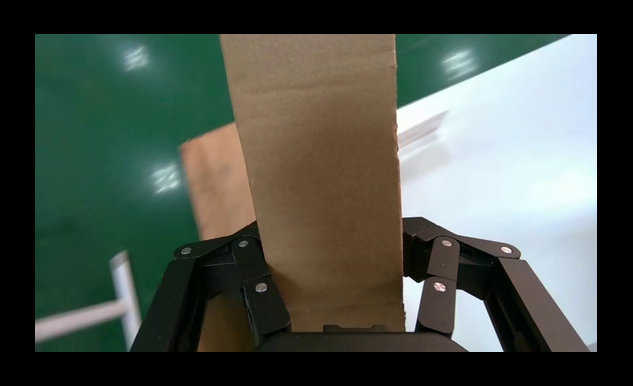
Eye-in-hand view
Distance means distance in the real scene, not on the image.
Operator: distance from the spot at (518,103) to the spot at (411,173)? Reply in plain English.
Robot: The segment joining the spot at (518,103) and the spot at (411,173) has a length of 26.7 centimeters.
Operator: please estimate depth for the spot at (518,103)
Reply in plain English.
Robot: The estimated depth of the spot at (518,103) from the camera is 60.3 centimeters.
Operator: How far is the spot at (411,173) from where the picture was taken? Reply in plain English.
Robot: The z-distance from the camera to the spot at (411,173) is 62.4 centimeters.
